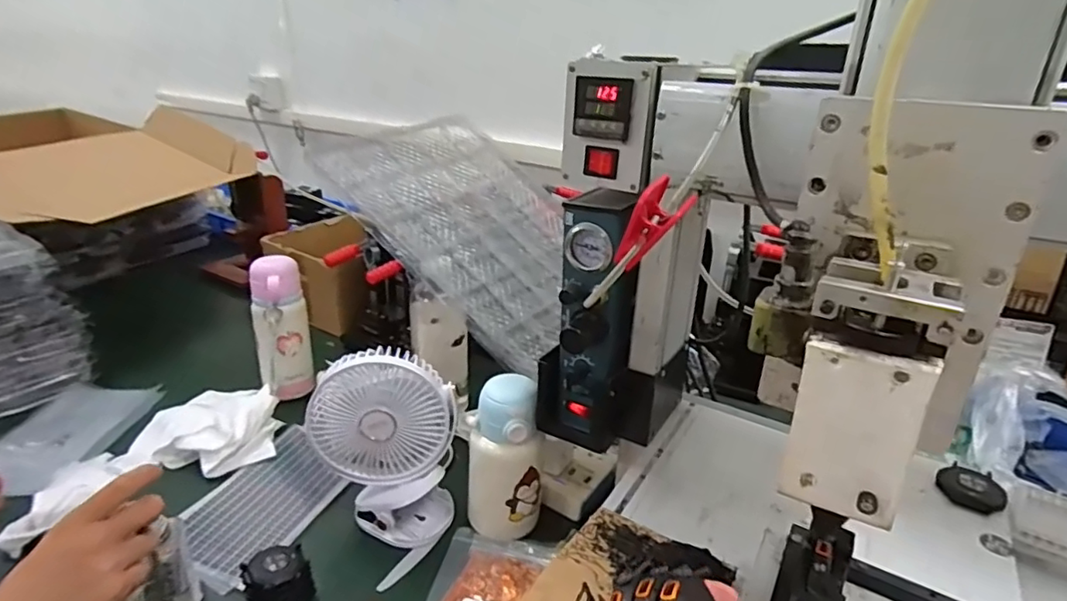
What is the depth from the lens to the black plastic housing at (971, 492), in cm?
48.8
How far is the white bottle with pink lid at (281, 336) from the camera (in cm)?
82.5
